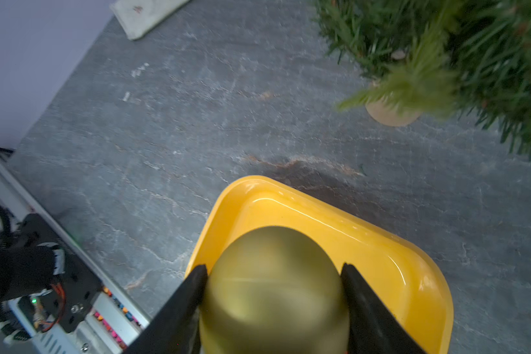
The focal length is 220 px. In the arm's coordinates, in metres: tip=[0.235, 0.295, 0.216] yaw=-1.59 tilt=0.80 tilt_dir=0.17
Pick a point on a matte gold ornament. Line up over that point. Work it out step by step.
Matte gold ornament: at (275, 289)
Where the gripper would land: (272, 280)
Gap right in the picture: about 0.006 m
Gap up in the picture: about 0.001 m
Picture right, in the arm's axes = (cos(yaw), sin(yaw)) = (cos(-1.59), sin(-1.59)) = (-0.019, -1.000)
Picture up, in the arm's axes = (-sin(yaw), cos(yaw)) = (1.000, -0.019)
Move = gap right * picture right + gap up * picture up = 0.006 * (-0.019, -1.000) + 0.001 * (1.000, -0.019) = (0.001, -0.006) m
New position = tip + move = (0.235, 0.295) + (0.001, -0.006) = (0.236, 0.289) m
Distance to move = sqrt(0.001^2 + (-0.006)^2) = 0.006 m
Already lined up (within 0.02 m)? 0.006 < 0.02, so yes
